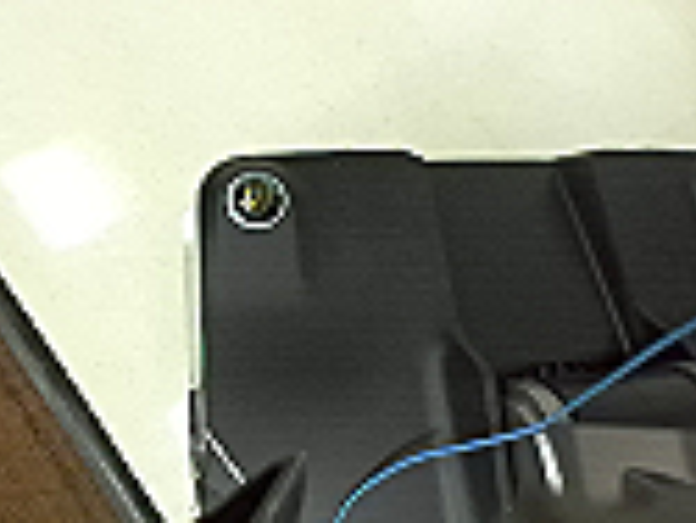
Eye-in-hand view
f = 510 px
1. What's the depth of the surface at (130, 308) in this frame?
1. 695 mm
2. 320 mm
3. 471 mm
1.
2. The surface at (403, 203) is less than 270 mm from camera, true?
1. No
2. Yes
1.
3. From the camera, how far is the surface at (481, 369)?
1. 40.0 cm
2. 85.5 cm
1.
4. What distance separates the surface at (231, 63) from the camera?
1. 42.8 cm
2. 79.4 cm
2.
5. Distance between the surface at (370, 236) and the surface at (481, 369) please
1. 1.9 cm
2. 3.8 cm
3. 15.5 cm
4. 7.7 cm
3.
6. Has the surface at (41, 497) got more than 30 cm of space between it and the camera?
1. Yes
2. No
1.
